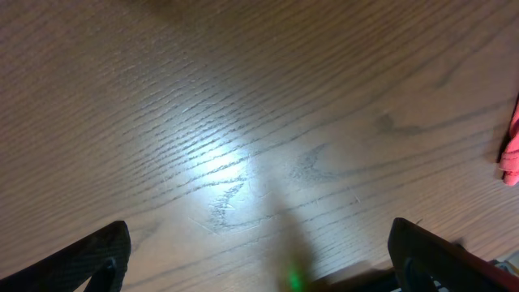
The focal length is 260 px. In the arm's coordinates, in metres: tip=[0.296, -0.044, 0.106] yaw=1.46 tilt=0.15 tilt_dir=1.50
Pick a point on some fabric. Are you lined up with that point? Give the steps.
Fabric: pixel (508, 165)
Where the gripper would land: (234, 127)
Error right in the image ≈ 0.254 m
Error up in the image ≈ -0.047 m
Image right, in the arm's axes = (cos(yaw), sin(yaw)) = (cos(1.46), sin(1.46)) = (0.111, 0.994)
Image up, in the arm's axes = (-sin(yaw), cos(yaw)) = (-0.994, 0.111)
Move = error right * image right + error up * image up = 0.254 * (0.111, 0.994) + (-0.047) * (-0.994, 0.111) = (0.075, 0.247) m
Target = tip + move = (0.296, -0.044) + (0.075, 0.247) = (0.371, 0.203) m
Distance to move = sqrt(0.075^2 + 0.247^2) = 0.258 m
Lined up (within 0.02 m)? 0.258 >= 0.02, so no
